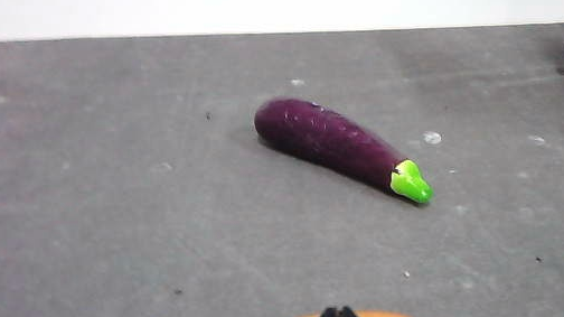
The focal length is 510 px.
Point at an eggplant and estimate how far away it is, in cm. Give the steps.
Position in the image: (300, 128)
Edge pixels: (337, 171), (355, 124)
Span in the image = √((355 − 337)² + (171 − 124)²) = 50 px
Real span ≈ 3.8 cm
Distance from the camera = focal length × real span ÷ span in the image = 510 × 3.8 ÷ 50 = 38.8 cm
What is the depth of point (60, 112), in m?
0.480
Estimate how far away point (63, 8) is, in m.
0.642
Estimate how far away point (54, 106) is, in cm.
49.2
